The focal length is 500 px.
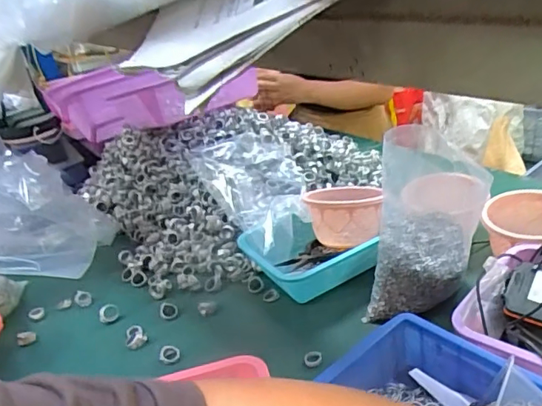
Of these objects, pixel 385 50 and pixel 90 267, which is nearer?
pixel 385 50

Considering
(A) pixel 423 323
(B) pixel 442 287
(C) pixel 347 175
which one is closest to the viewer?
(A) pixel 423 323

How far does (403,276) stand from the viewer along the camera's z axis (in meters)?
0.67

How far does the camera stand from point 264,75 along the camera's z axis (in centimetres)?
131.2

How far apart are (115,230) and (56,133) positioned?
540mm

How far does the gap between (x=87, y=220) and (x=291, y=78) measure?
0.59 m

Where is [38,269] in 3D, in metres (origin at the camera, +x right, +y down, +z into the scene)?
(-0.387, 0.119, 0.930)

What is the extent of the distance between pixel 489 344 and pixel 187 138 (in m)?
0.77

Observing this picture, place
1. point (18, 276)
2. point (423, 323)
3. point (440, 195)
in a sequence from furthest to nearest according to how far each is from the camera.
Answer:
point (18, 276), point (440, 195), point (423, 323)

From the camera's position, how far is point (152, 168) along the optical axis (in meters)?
1.16

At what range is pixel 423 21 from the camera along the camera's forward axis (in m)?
0.22

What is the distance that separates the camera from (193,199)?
1035mm

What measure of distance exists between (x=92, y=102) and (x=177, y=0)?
962 millimetres

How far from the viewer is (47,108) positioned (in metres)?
1.51

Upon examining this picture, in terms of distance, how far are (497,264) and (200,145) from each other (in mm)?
649

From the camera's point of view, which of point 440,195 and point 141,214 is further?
point 141,214

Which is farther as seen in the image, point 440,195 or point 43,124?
point 43,124

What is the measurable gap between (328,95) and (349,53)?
1.13m

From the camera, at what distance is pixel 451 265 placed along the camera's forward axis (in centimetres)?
64.4

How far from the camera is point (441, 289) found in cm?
66.2

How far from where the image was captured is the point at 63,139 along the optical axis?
1.50m

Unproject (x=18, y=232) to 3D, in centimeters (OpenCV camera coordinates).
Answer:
(-45.0, 6.1, 101.0)

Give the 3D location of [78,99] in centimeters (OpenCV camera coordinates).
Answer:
(-40.6, -21.6, 122.7)
